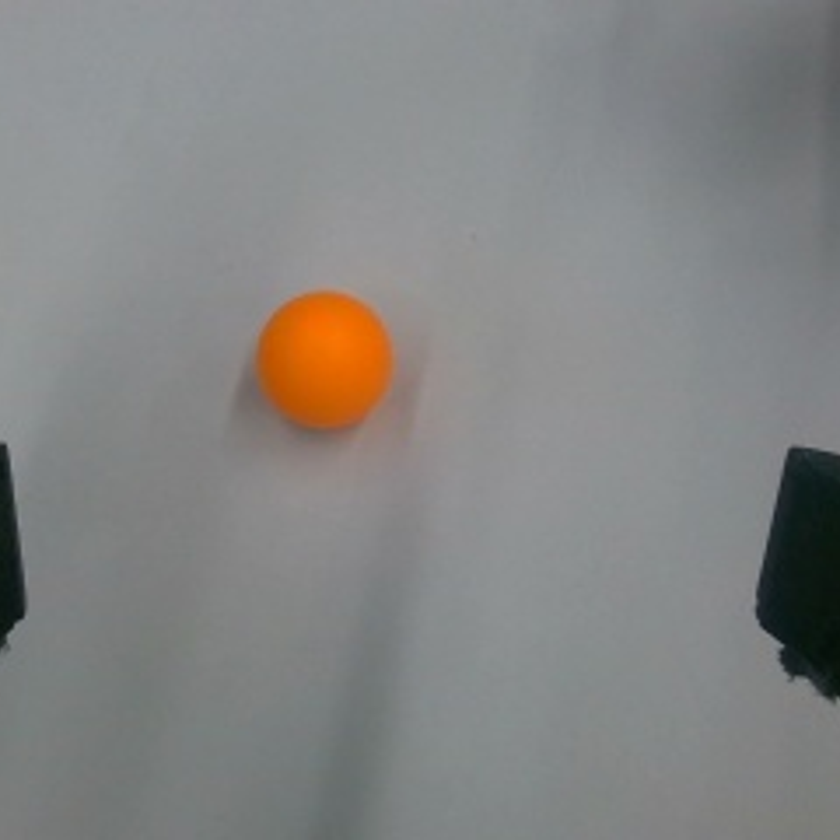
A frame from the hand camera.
How broad is the ball in cm? Leave out the unit. Answer: 3.9
